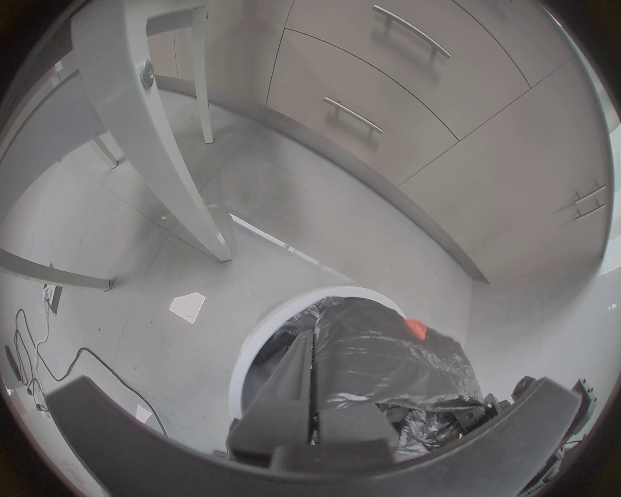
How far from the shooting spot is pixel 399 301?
0.493 meters

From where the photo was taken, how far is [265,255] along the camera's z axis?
393mm

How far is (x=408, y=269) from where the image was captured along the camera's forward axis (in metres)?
0.540

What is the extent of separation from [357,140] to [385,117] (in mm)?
98

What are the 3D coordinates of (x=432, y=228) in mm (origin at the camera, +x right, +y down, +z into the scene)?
(506, -79, 596)

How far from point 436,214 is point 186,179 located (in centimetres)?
63.1

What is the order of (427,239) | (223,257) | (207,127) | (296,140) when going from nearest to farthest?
(223,257) → (207,127) → (296,140) → (427,239)

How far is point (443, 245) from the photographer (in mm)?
646

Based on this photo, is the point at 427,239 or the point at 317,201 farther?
the point at 427,239

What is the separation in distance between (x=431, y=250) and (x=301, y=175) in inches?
23.62

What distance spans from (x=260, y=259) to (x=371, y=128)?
41.7 cm

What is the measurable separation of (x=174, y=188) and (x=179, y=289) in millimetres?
308

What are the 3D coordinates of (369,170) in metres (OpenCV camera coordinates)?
(0.200, -0.261, 0.516)

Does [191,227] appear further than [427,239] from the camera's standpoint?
No

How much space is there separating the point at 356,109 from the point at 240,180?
346 millimetres

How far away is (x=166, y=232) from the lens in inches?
12.73

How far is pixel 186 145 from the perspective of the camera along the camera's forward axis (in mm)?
388

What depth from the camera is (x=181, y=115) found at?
1.316 ft

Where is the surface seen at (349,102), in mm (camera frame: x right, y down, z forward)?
(89, -334, 304)

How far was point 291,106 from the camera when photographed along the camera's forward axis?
361 mm

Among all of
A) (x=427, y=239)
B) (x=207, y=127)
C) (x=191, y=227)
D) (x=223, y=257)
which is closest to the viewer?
(x=191, y=227)

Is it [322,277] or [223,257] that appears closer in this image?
[223,257]

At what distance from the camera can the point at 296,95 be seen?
32.9 cm
